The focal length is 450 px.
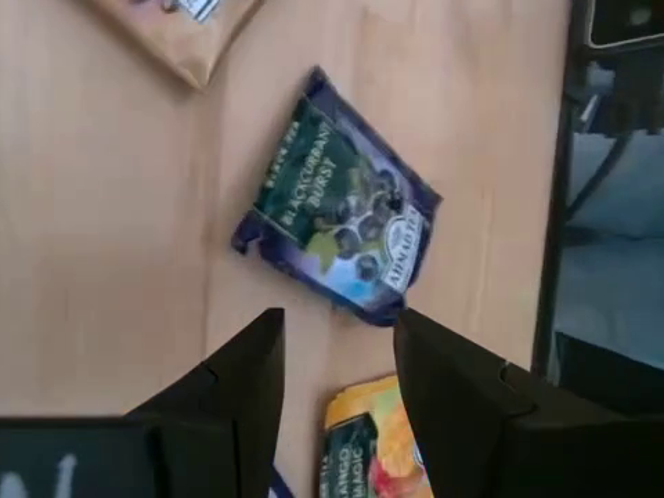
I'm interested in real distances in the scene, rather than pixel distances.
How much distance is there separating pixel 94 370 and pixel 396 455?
0.124 m

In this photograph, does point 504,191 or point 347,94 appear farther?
point 504,191

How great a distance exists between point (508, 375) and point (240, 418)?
0.139ft

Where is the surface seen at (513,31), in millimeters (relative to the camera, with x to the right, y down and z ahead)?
(85, -103, 217)

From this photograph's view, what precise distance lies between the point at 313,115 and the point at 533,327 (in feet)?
0.609

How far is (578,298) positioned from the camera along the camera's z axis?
27.8 cm

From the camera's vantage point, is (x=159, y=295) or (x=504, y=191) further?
(x=504, y=191)

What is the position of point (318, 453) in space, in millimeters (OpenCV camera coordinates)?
(-5, 73, 158)

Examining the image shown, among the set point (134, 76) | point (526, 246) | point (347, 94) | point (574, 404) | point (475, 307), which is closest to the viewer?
point (574, 404)

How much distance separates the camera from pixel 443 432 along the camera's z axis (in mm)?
80

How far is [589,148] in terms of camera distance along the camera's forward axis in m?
0.253

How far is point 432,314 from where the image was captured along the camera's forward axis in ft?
0.638

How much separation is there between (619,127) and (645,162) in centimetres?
2.3

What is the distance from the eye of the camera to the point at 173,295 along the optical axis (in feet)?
0.390

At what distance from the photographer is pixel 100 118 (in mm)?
103

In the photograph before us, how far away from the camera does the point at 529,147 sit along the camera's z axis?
0.772 ft

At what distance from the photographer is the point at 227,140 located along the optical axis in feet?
0.412

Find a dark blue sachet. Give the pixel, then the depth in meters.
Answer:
(335, 223), 0.144 meters
